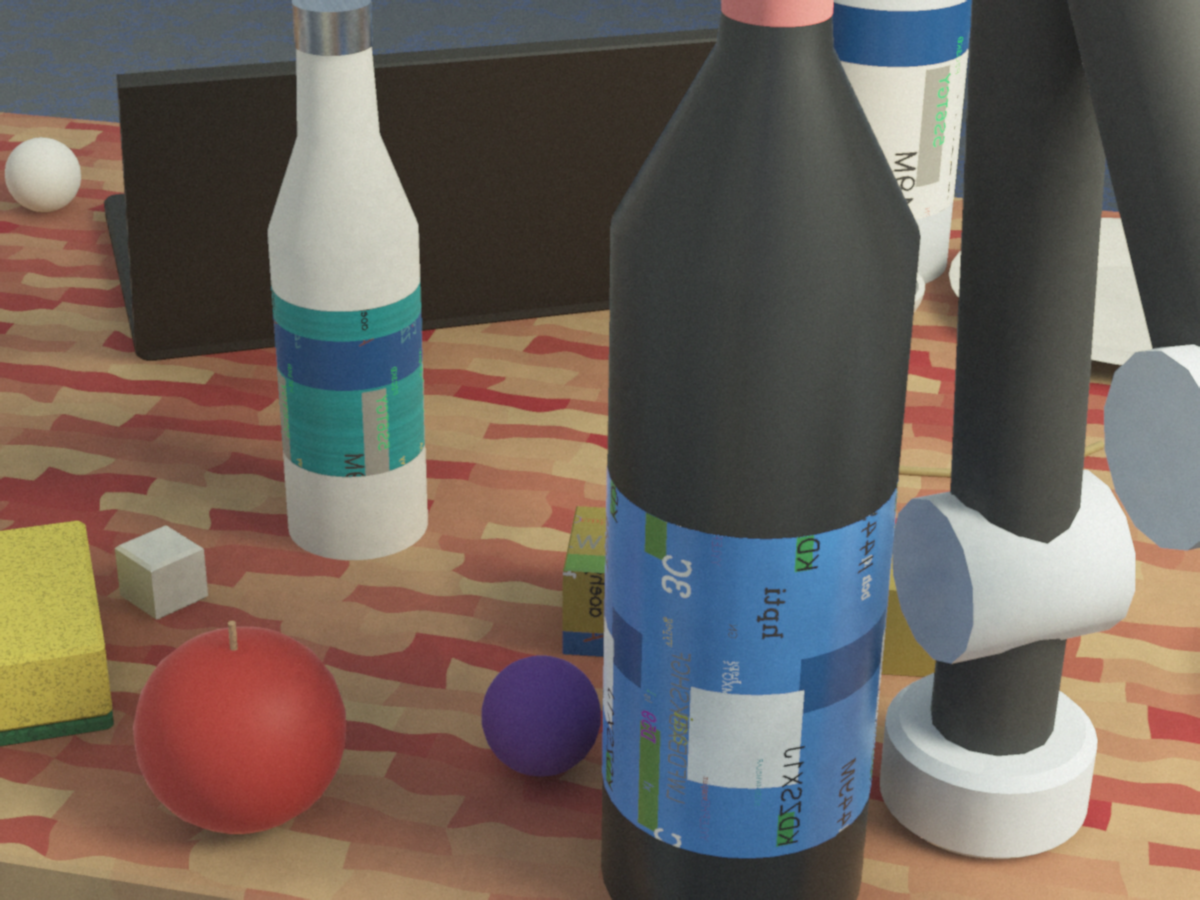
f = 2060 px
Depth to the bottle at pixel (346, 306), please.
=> 32 inches.
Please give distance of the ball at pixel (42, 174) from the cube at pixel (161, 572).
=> 17 inches.
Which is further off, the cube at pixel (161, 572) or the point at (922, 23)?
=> The point at (922, 23).
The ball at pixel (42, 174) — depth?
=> 46 inches.
